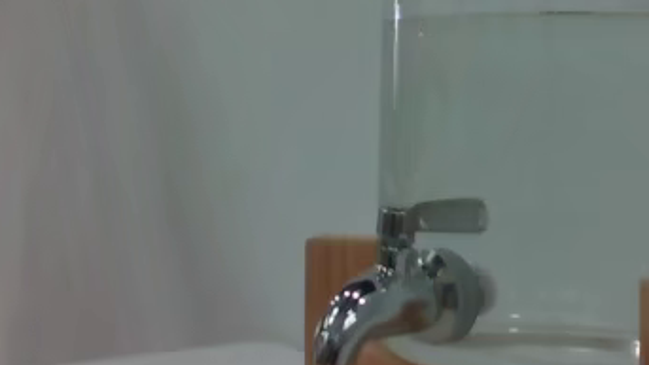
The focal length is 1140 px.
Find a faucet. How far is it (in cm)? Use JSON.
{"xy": [420, 292], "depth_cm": 39.8}
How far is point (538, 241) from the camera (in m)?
0.40
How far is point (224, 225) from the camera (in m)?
0.99
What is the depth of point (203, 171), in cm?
102.3
